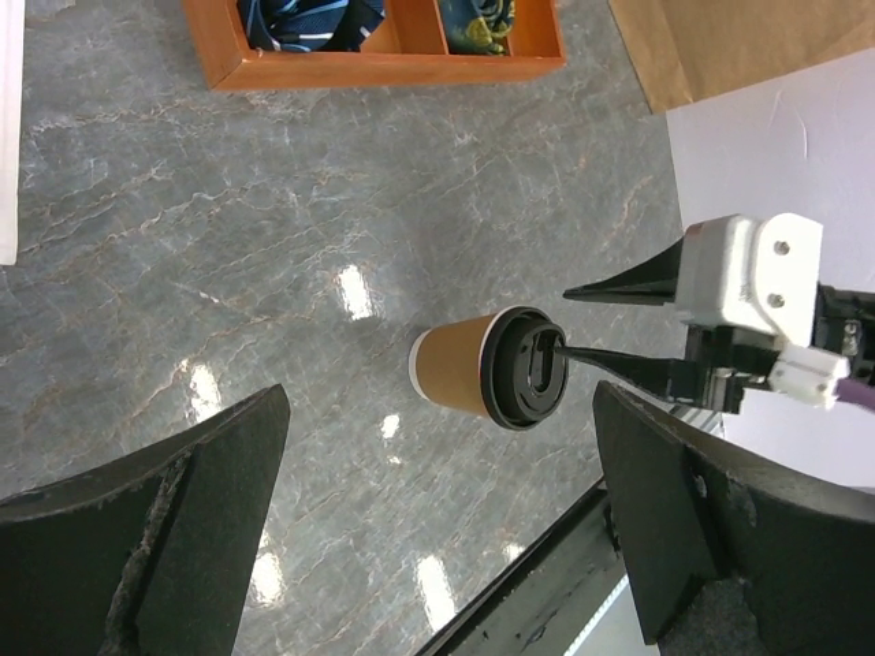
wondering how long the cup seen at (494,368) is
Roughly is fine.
115 millimeters

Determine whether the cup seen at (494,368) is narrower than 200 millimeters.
Yes

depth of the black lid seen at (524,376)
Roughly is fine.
363 millimeters

